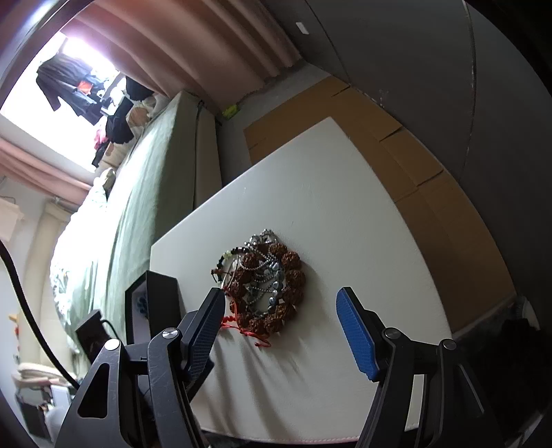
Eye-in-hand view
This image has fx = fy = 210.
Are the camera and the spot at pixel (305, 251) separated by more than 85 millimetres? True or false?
true
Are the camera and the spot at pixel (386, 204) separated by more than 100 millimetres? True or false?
true
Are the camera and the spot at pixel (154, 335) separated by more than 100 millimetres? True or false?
true
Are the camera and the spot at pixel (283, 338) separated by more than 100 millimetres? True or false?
true
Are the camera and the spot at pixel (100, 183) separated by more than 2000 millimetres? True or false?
false
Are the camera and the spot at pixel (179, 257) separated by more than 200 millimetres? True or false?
true
